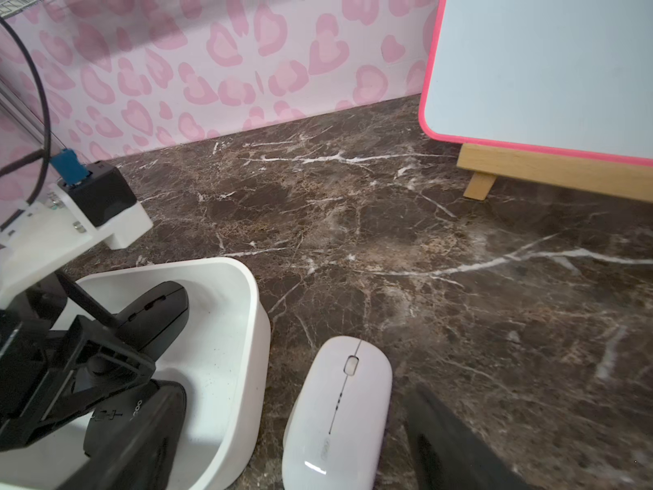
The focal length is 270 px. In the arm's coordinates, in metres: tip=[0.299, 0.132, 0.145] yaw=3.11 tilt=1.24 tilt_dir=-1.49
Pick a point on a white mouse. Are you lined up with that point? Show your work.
White mouse: at (340, 407)
Where the gripper would land if it went straight down: (342, 455)
Error right in the image ≈ 0.002 m
Error up in the image ≈ 0.023 m
Image right, in the arm's axes = (cos(yaw), sin(yaw)) = (cos(3.11), sin(3.11)) = (-1.000, 0.032)
Image up, in the arm's axes = (-sin(yaw), cos(yaw)) = (-0.032, -1.000)
Move = error right × image right + error up × image up = 0.002 × (-1.000, 0.032) + 0.023 × (-0.032, -1.000) = (-0.003, -0.023) m
New position = tip + move = (0.299, 0.132) + (-0.003, -0.023) = (0.296, 0.109) m
Distance to move = √((-0.003)² + (-0.023)²) = 0.023 m
Lined up (within 0.02 m)? 0.023 ≥ 0.02, so no
